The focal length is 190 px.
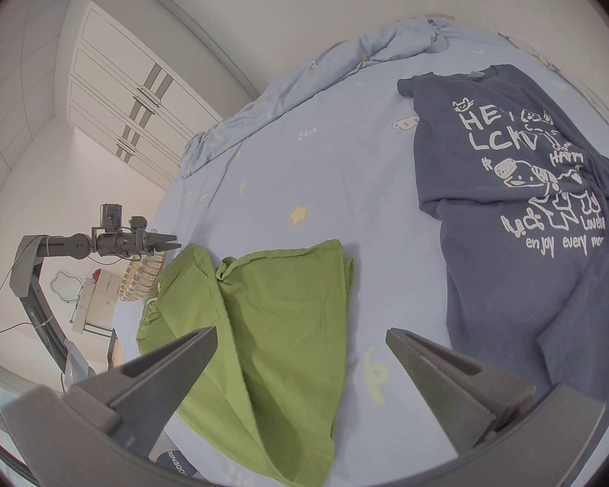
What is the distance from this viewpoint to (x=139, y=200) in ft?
6.81

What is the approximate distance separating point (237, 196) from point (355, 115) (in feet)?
1.05

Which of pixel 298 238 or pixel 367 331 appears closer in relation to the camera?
pixel 367 331

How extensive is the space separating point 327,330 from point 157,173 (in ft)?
8.14

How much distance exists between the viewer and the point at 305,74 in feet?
1.65

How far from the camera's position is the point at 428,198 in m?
0.18

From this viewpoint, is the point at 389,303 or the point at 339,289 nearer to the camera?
the point at 389,303

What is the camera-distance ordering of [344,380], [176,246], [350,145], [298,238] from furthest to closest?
[176,246] → [350,145] → [298,238] → [344,380]

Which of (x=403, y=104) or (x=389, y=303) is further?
(x=403, y=104)

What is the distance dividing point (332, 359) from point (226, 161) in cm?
70.2

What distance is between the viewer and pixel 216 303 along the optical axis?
262 mm

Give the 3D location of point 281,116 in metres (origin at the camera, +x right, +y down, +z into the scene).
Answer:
(-0.078, -0.435, 0.566)

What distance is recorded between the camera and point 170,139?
1297 millimetres

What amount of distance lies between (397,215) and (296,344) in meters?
0.18

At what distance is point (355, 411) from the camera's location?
0.13 meters

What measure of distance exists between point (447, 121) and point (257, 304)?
0.37 metres

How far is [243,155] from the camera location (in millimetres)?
554

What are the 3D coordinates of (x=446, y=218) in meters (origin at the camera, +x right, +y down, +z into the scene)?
(0.136, -0.024, 0.153)

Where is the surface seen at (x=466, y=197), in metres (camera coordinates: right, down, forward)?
(0.162, -0.045, 0.150)

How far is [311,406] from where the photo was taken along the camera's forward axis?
146 mm

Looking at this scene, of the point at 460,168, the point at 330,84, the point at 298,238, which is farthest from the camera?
the point at 330,84

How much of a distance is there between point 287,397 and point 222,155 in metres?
0.83

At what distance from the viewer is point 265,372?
0.622ft
